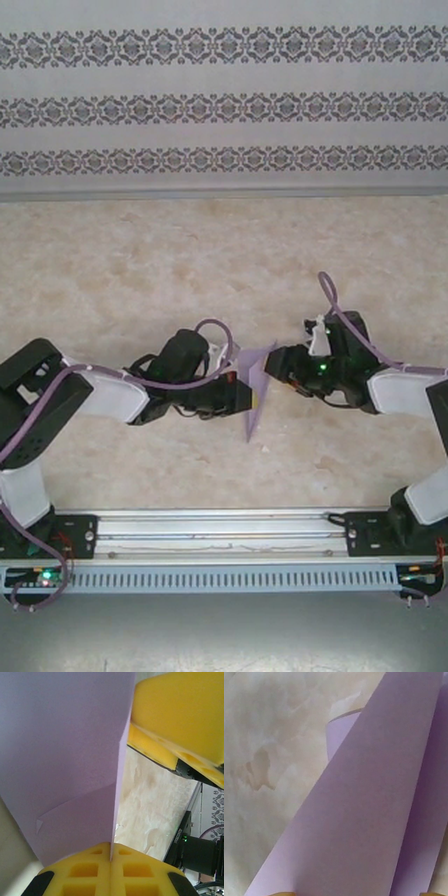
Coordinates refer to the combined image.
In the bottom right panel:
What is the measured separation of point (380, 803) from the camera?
8.9cm

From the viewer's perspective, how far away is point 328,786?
9.0 centimetres

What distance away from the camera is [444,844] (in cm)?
10.4

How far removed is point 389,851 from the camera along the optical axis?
93mm

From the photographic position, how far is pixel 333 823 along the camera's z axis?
3.59 inches

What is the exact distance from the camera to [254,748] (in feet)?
0.73

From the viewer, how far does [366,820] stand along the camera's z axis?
90 millimetres

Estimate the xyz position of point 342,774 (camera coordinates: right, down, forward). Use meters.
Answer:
(0.002, -0.003, 0.089)

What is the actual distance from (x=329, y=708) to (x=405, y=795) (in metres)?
0.07

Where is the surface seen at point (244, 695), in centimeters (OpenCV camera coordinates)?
(-6.3, -6.1, 22.6)

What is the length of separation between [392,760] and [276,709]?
0.393 feet

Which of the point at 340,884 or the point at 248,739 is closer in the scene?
the point at 340,884

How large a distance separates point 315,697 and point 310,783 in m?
0.04

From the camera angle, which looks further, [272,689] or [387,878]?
[272,689]

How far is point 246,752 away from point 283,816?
65 mm

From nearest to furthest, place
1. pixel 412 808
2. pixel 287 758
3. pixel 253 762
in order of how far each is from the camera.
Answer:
pixel 412 808 → pixel 287 758 → pixel 253 762

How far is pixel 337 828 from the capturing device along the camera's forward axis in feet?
0.30
